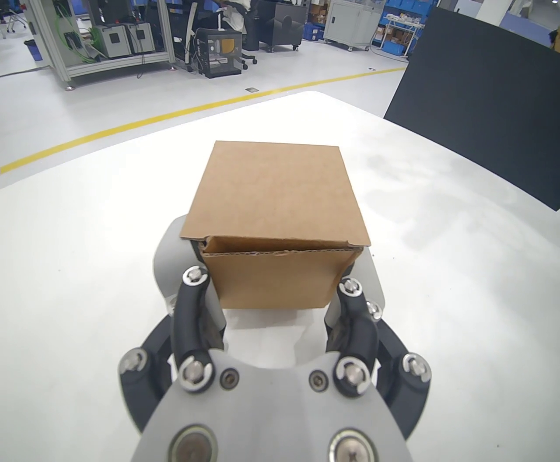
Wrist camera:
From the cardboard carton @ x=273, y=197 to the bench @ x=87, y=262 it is 7.2 inches.
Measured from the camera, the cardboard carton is 4.4 inches away.
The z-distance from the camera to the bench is 7.0 inches.
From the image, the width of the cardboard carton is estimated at 3.5 inches.
